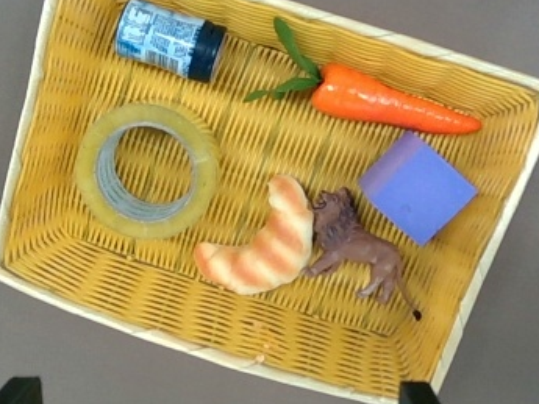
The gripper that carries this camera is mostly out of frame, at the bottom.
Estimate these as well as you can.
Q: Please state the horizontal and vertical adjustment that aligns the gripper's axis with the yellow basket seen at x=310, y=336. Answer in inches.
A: right: 2, down: 5
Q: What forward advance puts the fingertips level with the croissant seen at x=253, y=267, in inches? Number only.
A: 13
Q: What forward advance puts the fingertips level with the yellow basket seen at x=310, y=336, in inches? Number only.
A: 14
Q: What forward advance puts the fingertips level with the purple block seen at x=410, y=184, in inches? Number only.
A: 12
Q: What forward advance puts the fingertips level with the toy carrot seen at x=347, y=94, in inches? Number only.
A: 13
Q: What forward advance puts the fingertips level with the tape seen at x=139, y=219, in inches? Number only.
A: 13
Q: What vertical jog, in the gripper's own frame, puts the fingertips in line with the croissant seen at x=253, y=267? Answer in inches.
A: down: 2
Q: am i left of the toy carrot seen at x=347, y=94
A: yes
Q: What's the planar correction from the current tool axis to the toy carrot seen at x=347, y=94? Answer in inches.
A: right: 3, up: 3
